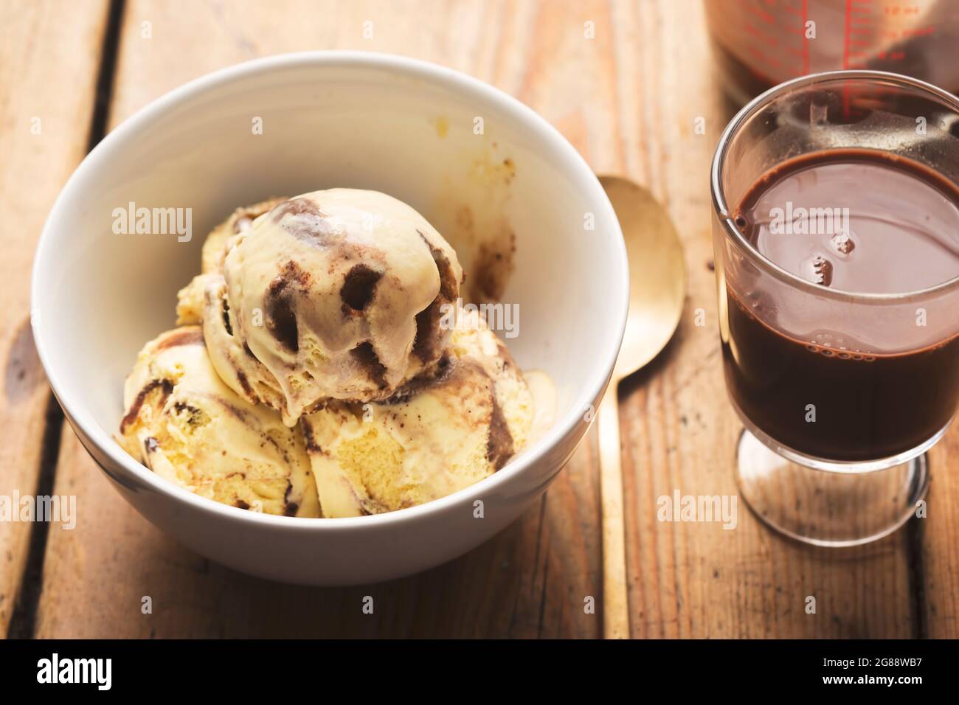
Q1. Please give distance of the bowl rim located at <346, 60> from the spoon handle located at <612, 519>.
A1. 4.8 in

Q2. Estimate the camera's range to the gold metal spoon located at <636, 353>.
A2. 16.7 in

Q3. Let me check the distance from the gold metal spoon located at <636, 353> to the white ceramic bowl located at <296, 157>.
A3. 3.8 in

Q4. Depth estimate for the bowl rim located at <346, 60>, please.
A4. 15.3 in

